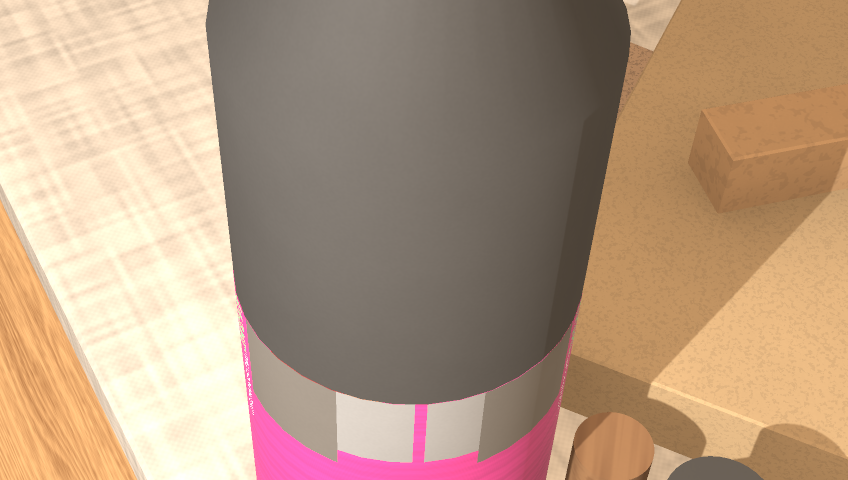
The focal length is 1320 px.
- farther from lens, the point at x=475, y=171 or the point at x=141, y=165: point at x=141, y=165
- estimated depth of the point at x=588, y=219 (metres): 0.29
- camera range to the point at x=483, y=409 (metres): 0.31
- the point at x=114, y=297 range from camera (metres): 0.52
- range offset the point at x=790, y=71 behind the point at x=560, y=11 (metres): 0.26
